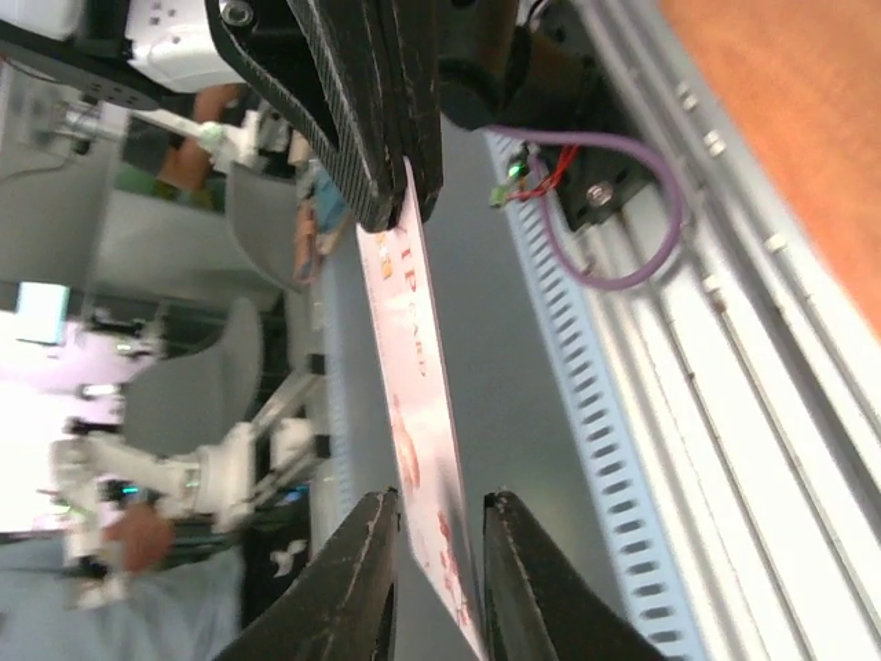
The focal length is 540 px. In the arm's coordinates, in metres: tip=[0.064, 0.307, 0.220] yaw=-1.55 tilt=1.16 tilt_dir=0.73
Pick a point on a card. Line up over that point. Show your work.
Card: at (415, 373)
Where the gripper would land: (443, 518)
Error right in the image ≈ -0.002 m
Error up in the image ≈ 0.026 m
Image right, in the arm's axes = (cos(yaw), sin(yaw)) = (cos(-1.55), sin(-1.55)) = (0.021, -1.000)
Image up, in the arm's axes = (-sin(yaw), cos(yaw)) = (1.000, 0.021)
Move = error right × image right + error up × image up = -0.002 × (0.021, -1.000) + 0.026 × (1.000, 0.021) = (0.026, 0.003) m
New position = tip + move = (0.064, 0.307) + (0.026, 0.003) = (0.090, 0.310) m
Length of the move = √(0.026² + 0.003²) = 0.026 m
Lined up before moving (within 0.02 m)? 0.026 ≥ 0.02, so no
